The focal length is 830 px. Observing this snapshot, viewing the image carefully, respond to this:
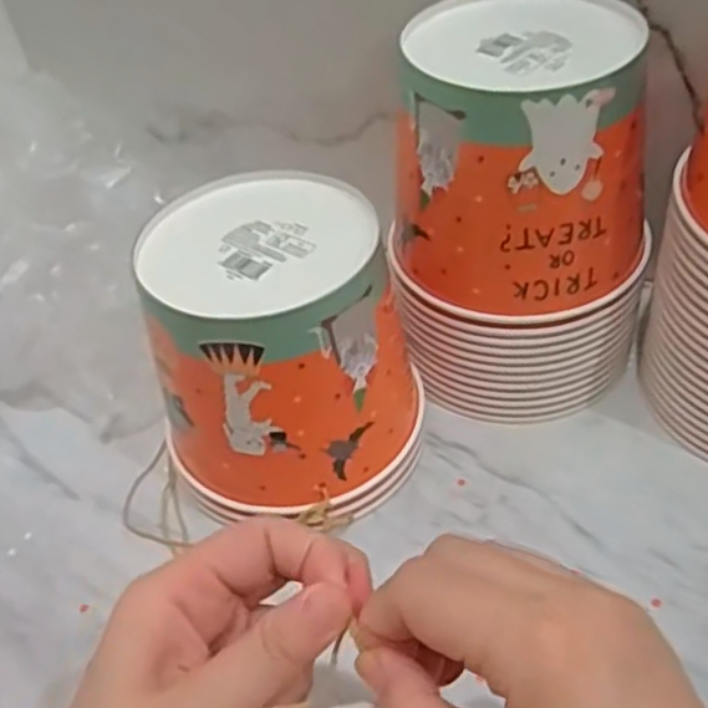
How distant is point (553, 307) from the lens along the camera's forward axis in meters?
0.478

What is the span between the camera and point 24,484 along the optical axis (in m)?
0.545

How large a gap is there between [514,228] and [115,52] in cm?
36.0

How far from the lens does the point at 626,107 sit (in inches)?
16.53

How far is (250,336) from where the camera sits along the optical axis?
409mm

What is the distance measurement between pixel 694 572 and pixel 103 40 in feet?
1.785

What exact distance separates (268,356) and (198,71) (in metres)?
0.315

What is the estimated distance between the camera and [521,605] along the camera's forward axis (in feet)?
0.731

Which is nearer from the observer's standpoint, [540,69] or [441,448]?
[540,69]

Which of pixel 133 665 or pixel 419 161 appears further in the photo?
pixel 419 161

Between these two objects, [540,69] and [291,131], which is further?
[291,131]

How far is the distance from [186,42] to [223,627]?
1.586ft

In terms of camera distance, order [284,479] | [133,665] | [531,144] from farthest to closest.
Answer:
[284,479] > [531,144] > [133,665]

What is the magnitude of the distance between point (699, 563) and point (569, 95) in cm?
26.2

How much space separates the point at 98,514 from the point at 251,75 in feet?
1.099

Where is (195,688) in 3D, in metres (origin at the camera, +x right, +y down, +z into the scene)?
(-0.047, 0.101, 0.250)

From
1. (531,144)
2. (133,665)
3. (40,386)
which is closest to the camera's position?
(133,665)

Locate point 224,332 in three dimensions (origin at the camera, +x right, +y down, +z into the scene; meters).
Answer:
(-0.063, -0.010, 0.413)

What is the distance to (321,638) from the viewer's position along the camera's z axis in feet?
0.865

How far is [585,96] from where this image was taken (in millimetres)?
407

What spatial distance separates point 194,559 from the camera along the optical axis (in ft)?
0.903

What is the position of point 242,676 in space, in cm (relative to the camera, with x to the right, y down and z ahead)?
(-3.4, 9.8, 25.3)

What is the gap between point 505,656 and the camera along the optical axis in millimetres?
218
